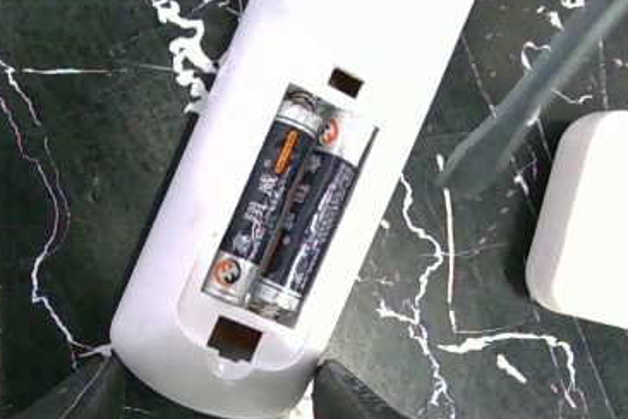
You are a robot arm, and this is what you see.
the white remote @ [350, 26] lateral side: right
